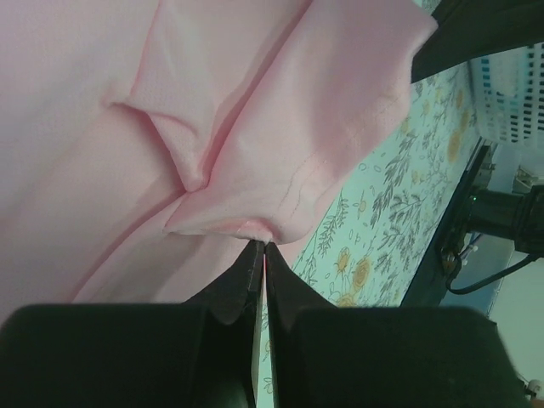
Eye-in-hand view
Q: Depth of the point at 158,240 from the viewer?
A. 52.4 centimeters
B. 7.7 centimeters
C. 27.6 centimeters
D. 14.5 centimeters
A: D.
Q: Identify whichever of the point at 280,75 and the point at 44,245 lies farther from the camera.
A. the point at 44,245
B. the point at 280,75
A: B.
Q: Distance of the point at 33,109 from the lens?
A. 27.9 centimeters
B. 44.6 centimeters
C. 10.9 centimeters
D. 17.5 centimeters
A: C.
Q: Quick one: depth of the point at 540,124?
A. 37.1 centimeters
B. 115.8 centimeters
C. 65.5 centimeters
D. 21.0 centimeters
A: A.
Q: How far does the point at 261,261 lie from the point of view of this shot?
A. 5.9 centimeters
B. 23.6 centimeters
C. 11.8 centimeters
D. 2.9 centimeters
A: C.
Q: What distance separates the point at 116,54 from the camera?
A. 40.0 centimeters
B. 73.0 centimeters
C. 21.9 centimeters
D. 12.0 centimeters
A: D.
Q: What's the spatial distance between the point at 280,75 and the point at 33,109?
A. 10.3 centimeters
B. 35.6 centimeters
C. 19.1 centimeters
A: A.
